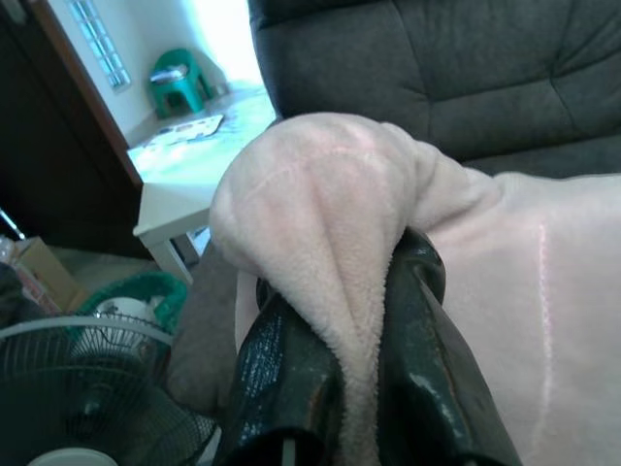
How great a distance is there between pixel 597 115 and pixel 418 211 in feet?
2.648

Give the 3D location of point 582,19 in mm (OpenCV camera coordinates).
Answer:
(465, -355, 677)

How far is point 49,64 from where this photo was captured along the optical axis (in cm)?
103.3

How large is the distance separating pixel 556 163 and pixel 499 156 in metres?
0.097

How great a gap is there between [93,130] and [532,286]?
1265 millimetres

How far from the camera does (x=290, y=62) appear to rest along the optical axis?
734 mm

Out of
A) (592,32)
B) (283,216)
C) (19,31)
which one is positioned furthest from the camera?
(19,31)

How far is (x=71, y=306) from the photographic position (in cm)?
98.1

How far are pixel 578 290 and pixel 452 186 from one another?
0.043 m

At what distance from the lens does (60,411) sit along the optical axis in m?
0.499

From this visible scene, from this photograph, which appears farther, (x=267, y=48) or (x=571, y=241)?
(x=267, y=48)

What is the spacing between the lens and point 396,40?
696mm

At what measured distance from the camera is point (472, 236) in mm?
112

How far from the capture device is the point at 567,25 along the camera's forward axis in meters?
0.679

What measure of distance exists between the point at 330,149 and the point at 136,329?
504mm

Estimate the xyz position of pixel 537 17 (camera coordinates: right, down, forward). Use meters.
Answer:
(0.387, -0.359, 0.676)

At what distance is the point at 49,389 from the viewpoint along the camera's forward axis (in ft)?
1.619

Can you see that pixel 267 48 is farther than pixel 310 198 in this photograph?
Yes

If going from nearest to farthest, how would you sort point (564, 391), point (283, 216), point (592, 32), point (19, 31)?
1. point (283, 216)
2. point (564, 391)
3. point (592, 32)
4. point (19, 31)

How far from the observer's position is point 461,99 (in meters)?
0.713

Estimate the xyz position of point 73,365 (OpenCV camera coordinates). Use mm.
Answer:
(-318, 185, 518)

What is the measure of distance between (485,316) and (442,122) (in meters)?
0.682

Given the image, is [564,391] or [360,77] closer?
[564,391]
